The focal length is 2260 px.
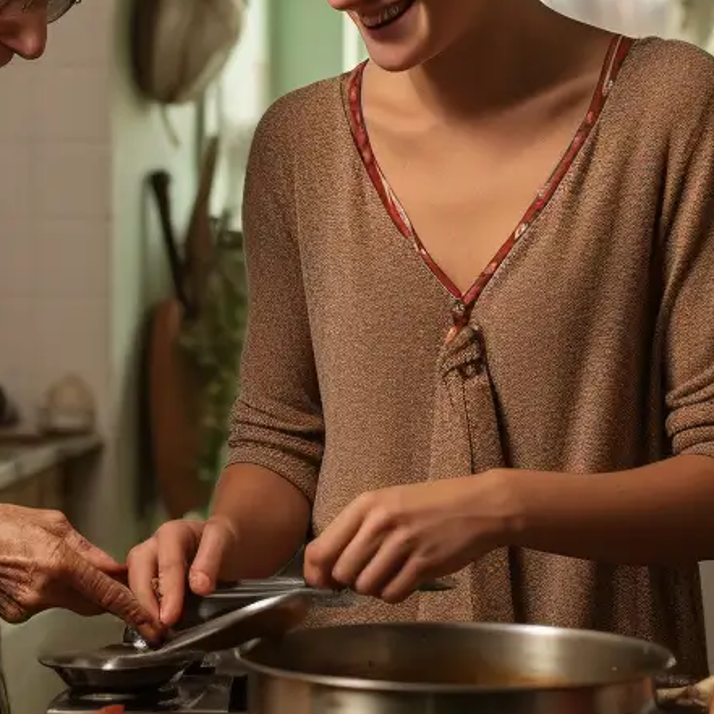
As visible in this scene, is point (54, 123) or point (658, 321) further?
point (54, 123)

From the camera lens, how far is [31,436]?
3819 mm

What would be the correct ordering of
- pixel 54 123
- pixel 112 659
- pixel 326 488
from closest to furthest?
pixel 112 659 < pixel 326 488 < pixel 54 123

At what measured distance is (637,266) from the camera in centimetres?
179

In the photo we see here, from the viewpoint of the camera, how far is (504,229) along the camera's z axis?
1.82 m

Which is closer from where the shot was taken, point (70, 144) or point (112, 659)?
point (112, 659)

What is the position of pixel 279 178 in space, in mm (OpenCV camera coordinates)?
(-67, -153, 1940)

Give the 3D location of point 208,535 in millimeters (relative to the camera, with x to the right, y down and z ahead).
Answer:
(-107, 128, 1624)

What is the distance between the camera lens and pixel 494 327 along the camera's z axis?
5.90 ft

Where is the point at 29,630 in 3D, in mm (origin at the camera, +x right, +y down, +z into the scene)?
(-513, 430, 3535)

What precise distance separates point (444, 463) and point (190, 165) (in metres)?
2.86

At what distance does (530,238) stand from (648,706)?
56cm

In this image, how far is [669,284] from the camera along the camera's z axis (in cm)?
180

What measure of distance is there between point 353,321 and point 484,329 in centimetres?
12

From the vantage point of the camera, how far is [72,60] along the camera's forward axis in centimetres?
383

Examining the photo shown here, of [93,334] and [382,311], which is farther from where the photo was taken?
[93,334]

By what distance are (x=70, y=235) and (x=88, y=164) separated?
5.0 inches

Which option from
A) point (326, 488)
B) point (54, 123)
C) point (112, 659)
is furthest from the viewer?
point (54, 123)

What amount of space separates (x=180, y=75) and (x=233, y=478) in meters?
2.31

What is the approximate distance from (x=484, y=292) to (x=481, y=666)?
1.53 feet

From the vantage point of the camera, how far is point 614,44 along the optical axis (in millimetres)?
1863

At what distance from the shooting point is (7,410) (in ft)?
12.7

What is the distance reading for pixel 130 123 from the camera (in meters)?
4.00
